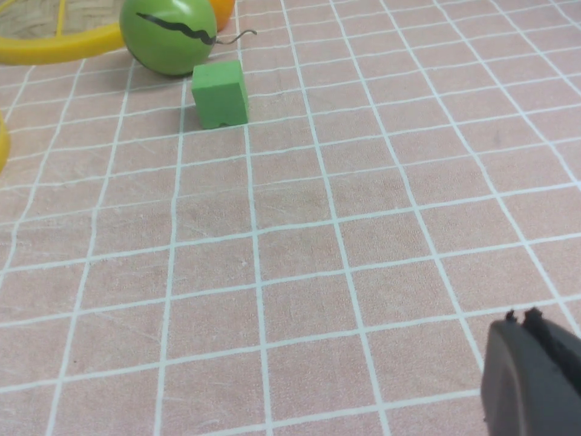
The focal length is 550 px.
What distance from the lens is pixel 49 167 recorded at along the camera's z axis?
1.294 ft

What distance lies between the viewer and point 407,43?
47.5 centimetres

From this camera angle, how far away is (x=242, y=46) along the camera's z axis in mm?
504

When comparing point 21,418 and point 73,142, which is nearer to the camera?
point 21,418

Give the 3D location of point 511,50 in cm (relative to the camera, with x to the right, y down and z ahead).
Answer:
(18.0, -13.6, 44.6)

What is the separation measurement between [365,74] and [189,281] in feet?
0.784

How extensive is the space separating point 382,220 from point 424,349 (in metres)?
0.089

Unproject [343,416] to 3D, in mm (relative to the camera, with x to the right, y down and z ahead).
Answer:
(23, 85, 233)

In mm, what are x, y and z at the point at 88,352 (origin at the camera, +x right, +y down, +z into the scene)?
(-100, 67, 274)

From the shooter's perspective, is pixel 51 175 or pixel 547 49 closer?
pixel 51 175

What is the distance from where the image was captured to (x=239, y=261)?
30.7 cm

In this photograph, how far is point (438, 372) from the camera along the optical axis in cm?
24.3

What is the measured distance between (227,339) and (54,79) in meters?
0.341

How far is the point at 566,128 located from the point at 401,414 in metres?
0.236

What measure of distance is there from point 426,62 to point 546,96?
10.0 cm

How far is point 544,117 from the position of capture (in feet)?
1.225

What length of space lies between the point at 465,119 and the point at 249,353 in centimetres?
22.9

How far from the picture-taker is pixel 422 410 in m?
0.232

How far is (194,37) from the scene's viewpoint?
1.450ft

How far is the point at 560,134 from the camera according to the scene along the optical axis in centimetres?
35.7

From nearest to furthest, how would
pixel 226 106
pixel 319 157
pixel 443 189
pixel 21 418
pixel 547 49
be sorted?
pixel 21 418
pixel 443 189
pixel 319 157
pixel 226 106
pixel 547 49

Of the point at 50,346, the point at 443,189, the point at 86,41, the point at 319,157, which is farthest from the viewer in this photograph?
the point at 86,41

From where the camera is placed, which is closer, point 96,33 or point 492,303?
point 492,303
